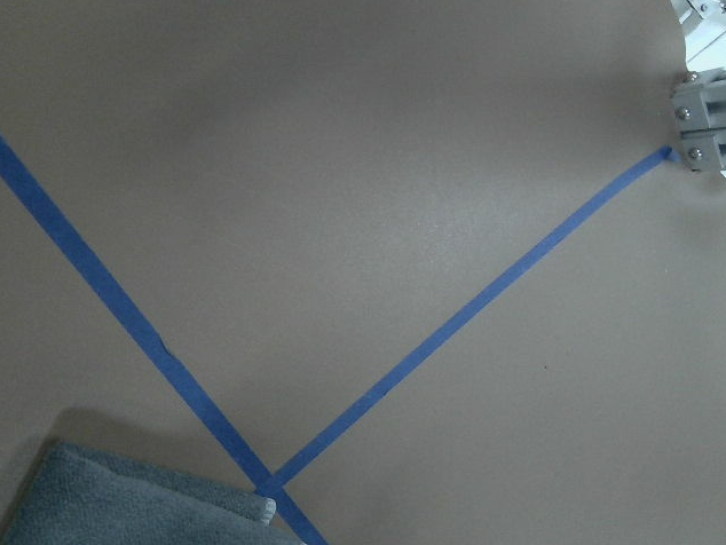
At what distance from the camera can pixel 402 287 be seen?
0.314 m

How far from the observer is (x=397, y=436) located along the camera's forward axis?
32.4 cm

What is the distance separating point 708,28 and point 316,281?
34.9 cm

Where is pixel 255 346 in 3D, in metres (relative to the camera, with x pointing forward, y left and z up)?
(0.281, 0.057, -0.039)

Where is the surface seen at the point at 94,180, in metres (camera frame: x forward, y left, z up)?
(0.240, 0.122, 0.042)

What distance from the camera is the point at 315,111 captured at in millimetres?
280

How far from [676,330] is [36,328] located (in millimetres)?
435

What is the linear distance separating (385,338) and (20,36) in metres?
0.229

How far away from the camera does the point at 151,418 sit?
0.861 ft

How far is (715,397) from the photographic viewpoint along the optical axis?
45.0 cm

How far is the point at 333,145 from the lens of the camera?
0.940 feet

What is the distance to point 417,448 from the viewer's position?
332 millimetres

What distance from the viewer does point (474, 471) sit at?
35.3 centimetres

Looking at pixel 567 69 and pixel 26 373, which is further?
pixel 567 69

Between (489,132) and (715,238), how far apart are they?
236mm

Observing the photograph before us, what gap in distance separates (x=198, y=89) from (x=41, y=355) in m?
0.142

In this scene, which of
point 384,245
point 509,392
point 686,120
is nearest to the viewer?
point 384,245

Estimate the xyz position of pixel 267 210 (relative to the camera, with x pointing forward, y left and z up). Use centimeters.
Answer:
(27.5, 5.0, 3.2)

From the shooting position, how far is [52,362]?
0.792 feet

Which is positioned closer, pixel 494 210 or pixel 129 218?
pixel 129 218

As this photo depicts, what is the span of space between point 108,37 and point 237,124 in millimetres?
66

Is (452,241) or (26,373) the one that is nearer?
(26,373)

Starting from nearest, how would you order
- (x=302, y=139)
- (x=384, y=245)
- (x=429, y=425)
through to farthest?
(x=302, y=139)
(x=384, y=245)
(x=429, y=425)
